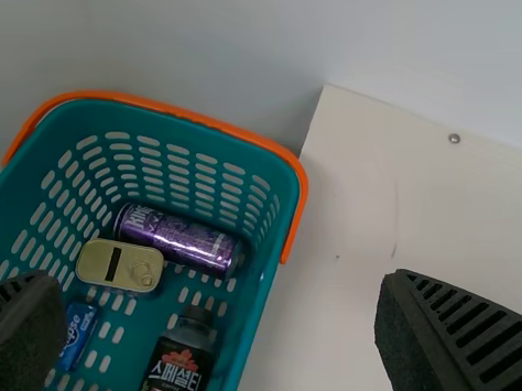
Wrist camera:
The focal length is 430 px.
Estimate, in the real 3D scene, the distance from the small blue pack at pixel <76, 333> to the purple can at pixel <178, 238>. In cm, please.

16 cm

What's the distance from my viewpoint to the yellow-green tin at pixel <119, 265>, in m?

0.51 m

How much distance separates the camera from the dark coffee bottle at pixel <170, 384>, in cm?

45 cm

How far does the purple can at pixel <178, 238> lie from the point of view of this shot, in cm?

53 cm

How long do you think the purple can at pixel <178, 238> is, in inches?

6 in

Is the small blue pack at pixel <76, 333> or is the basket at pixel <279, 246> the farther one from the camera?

the small blue pack

